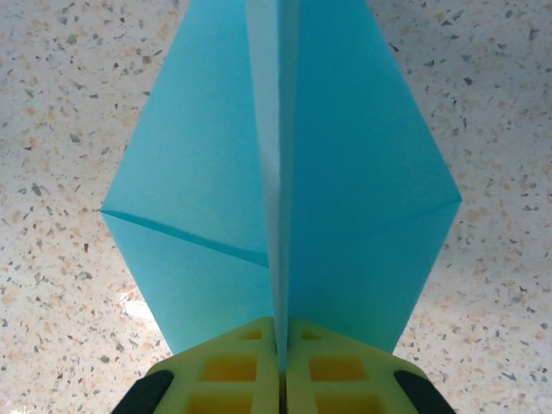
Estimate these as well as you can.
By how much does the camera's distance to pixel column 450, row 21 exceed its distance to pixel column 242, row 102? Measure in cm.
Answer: Relative to pixel column 242, row 102, pixel column 450, row 21 is further back by 2.3cm.
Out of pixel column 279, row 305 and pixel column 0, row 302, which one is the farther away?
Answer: In terms of distance to the camera, between pixel column 279, row 305 and pixel column 0, row 302 the larger belongs to pixel column 0, row 302.
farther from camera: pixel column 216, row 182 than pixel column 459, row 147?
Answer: No.
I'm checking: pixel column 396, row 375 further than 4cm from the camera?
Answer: Yes.
